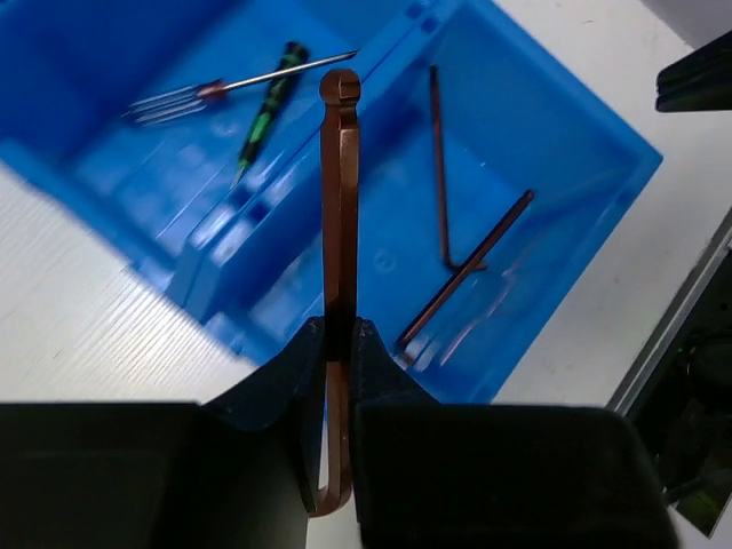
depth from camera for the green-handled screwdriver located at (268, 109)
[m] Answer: 0.314 metres
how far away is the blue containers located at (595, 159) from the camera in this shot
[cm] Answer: 26.9 centimetres
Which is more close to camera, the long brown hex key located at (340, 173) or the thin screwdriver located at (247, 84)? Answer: the long brown hex key
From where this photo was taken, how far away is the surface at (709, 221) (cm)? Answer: 38.2 centimetres
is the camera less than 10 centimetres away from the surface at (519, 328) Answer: no
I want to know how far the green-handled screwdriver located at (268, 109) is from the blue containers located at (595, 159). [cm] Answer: 21.6 centimetres
